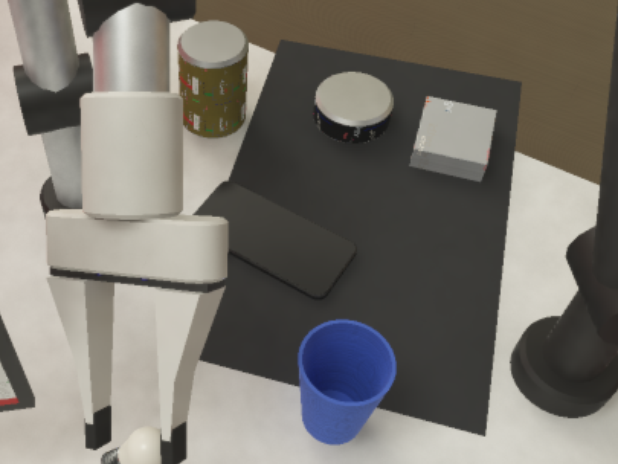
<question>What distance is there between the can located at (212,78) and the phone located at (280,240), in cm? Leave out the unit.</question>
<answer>18.0</answer>
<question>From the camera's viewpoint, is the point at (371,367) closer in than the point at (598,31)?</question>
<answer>yes</answer>
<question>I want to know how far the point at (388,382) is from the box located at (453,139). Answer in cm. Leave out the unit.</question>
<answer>34.8</answer>
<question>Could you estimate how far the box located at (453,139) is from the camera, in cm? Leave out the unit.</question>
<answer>87.9</answer>
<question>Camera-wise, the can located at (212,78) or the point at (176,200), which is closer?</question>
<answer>point at (176,200)</answer>
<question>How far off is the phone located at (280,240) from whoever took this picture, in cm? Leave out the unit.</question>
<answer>80.3</answer>
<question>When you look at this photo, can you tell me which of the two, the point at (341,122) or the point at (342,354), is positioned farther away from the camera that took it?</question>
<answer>point at (341,122)</answer>
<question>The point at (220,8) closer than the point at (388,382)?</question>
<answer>no</answer>
